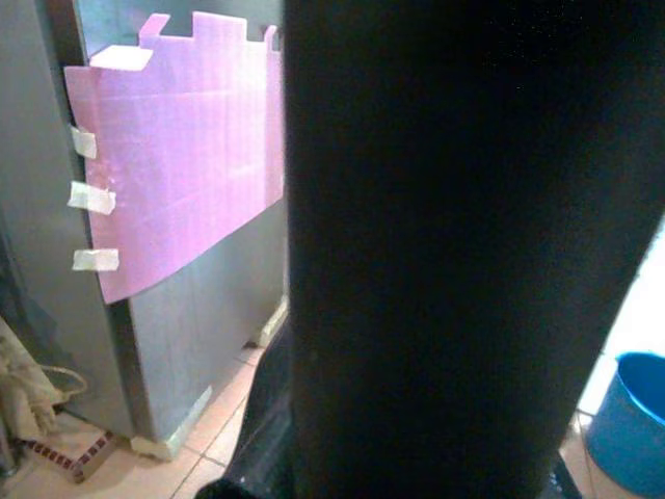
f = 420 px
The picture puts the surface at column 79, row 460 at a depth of 34 in.
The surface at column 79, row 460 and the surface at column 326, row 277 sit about 41 in from each other.
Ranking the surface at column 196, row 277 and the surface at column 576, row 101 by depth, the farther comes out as the surface at column 196, row 277.
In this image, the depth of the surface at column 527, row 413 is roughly 3 in.
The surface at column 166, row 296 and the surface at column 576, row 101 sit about 31 in from each other.
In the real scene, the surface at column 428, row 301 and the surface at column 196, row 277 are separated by 33 in, point to point.
